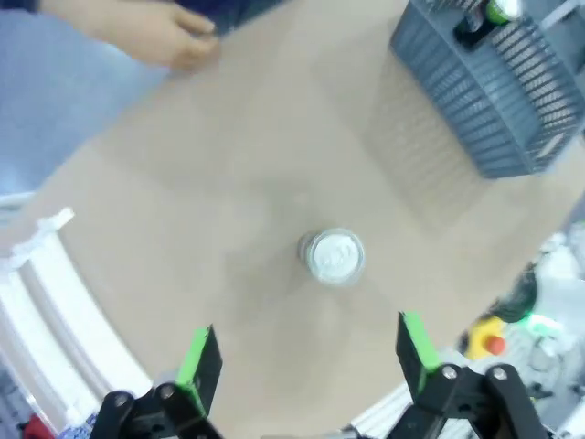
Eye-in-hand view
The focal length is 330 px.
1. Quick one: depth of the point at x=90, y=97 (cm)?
109.6 centimeters
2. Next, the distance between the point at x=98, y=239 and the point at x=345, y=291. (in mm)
368 millimeters
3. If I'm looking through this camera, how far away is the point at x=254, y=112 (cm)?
44.2 centimeters
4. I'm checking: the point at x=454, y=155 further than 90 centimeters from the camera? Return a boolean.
false
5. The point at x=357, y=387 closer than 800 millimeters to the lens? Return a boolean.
true
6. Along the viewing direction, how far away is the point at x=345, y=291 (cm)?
45.7 centimeters
